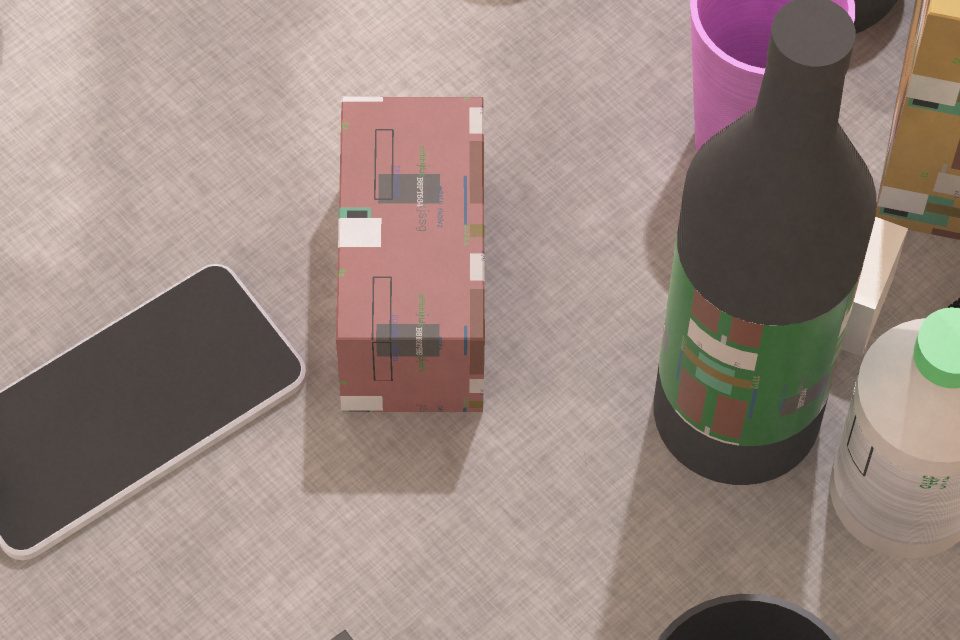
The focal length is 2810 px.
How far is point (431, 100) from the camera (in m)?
1.262
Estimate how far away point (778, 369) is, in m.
1.153
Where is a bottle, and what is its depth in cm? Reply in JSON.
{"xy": [767, 264], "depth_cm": 108.3}
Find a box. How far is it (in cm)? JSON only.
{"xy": [411, 255], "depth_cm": 122.3}
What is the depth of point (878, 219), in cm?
126.4
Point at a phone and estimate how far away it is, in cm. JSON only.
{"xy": [135, 405], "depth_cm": 125.7}
